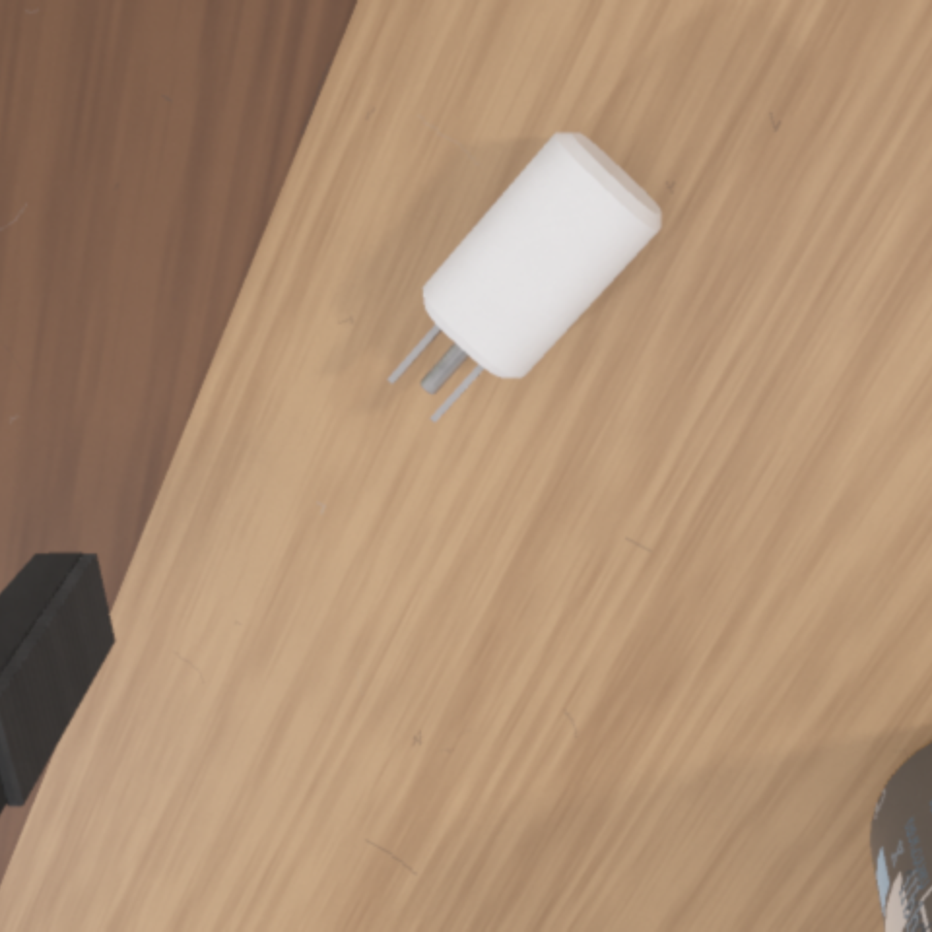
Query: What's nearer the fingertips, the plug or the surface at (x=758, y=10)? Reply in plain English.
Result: Should be the plug.
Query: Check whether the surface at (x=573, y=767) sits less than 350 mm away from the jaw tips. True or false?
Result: True.
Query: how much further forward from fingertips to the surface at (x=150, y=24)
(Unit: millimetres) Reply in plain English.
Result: Close to 176 mm.
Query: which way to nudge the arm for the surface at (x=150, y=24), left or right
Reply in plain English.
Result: It's left for the surface at (x=150, y=24).
